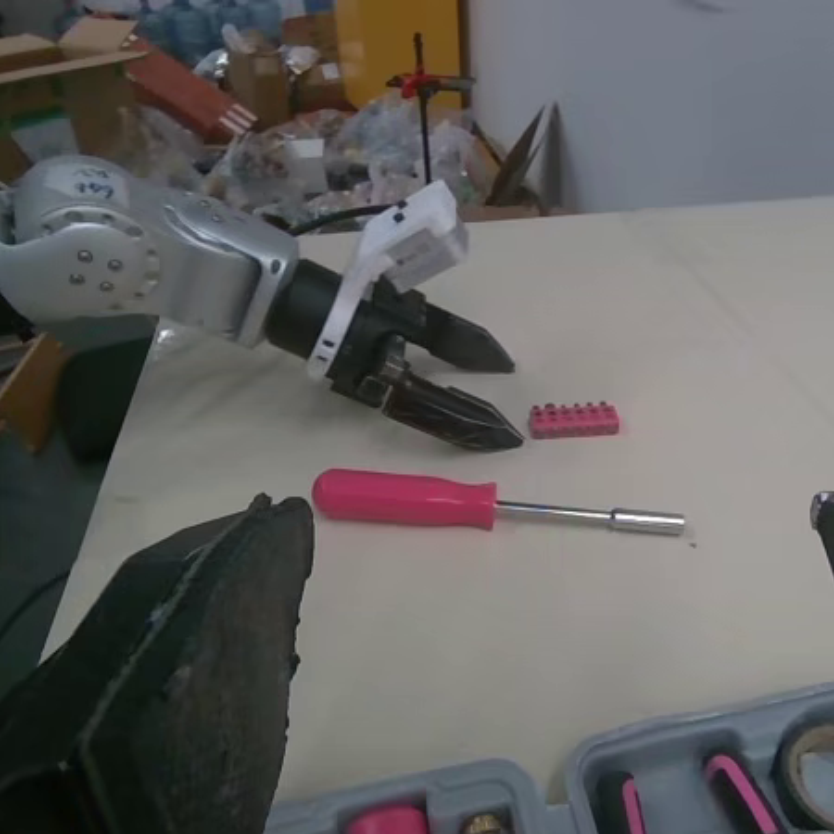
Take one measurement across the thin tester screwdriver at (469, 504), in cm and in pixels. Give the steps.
Actual size ≈ 17.4 cm
Opposite edges: (313, 491), (684, 523)
Apparent size = √((684 - 313)² + (523 - 491)²) = 372 px
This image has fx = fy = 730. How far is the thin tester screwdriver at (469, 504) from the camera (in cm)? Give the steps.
Distance from the camera = focal length · actual size / apparent size = 730 · 17.4 / 372 = 34.1 cm
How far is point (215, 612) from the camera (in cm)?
6.8
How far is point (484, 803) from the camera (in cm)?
21.8
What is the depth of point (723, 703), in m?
0.267
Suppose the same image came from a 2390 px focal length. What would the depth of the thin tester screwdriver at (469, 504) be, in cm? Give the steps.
Distance from the camera = focal length · actual size / apparent size = 2390 · 17.4 / 372 = 111.8 cm
